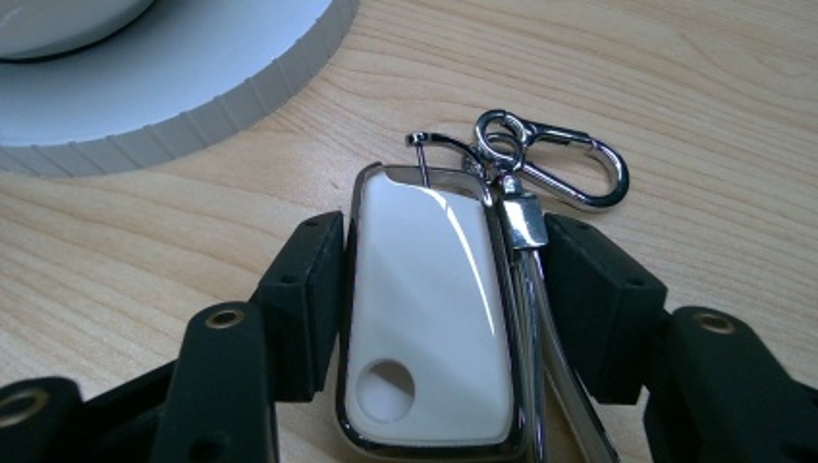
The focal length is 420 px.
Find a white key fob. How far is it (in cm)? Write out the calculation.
Position in the image: (431, 390)
Endpoints: (348, 310), (506, 315)
Apparent size = √((506 - 348)² + (315 - 310)²) = 158 px
Real size ≈ 2.9 cm
Depth = focal length · real size / apparent size = 420 · 2.9 / 158 = 7.7 cm
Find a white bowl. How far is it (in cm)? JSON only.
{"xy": [47, 26], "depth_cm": 10.3}
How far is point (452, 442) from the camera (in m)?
0.07
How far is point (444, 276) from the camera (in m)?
0.08
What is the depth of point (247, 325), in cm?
6.4
